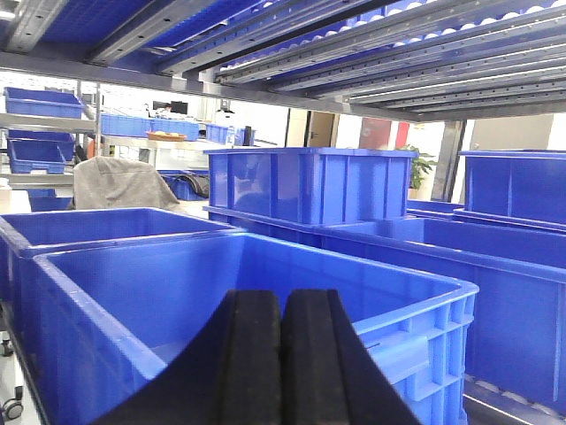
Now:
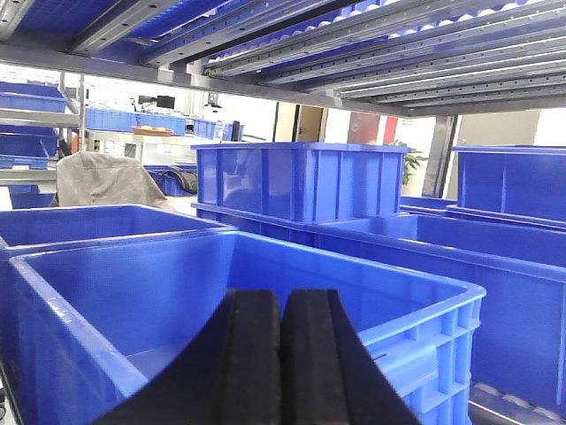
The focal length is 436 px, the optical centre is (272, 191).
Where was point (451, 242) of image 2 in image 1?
[457, 244]
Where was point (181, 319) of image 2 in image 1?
[193, 316]
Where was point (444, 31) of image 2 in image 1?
[447, 39]
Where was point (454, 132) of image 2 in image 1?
[462, 136]
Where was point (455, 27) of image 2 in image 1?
[458, 36]
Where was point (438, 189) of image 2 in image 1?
[447, 194]
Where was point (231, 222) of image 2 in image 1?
[241, 225]
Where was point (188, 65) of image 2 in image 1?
[201, 74]
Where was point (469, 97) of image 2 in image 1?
[477, 102]
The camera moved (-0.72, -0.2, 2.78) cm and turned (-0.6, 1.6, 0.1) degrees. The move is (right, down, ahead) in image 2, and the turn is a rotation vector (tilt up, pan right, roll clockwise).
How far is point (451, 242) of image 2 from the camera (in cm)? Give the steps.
Same point in image 1: (457, 244)
Lens distortion: small
Without the rotation = (457, 244) rotated by (0.6, -1.6, -0.1) degrees = (443, 238)
Shift in x = 443 − 451 = -8 px, too small to triangulate
Depth by eye ≈ 92.4 cm
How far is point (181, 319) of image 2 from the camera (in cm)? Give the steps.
Same point in image 1: (193, 316)
Lens distortion: small
Without the rotation = (193, 316) rotated by (0.6, -1.6, -0.1) degrees = (181, 312)
Shift in y = 312 − 319 = -7 px, too small to triangulate
Depth by eye ≈ 63.5 cm
